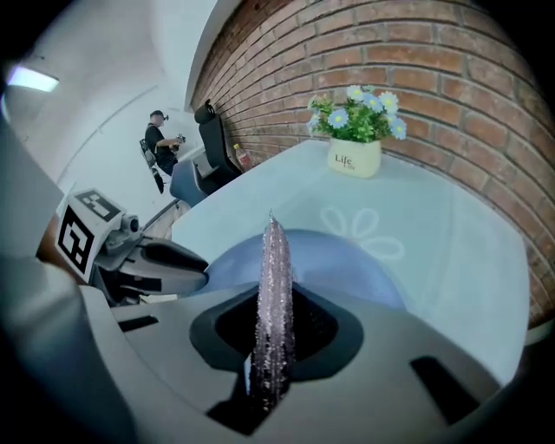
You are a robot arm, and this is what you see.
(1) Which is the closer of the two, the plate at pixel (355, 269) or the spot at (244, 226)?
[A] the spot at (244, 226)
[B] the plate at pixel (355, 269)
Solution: [B]
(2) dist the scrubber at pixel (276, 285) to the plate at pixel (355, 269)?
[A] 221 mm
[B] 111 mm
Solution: [B]
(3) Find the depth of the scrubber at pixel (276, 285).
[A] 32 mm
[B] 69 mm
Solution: [B]
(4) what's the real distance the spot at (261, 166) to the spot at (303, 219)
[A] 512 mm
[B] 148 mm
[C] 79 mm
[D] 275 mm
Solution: [D]
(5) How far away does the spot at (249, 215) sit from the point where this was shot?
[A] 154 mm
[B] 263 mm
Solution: [B]
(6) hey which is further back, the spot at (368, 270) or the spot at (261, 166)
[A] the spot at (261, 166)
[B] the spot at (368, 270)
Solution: [A]
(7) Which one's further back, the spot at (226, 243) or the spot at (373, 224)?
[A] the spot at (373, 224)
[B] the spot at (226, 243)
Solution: [B]
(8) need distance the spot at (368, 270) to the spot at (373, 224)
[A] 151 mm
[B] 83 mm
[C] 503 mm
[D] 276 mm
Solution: [B]
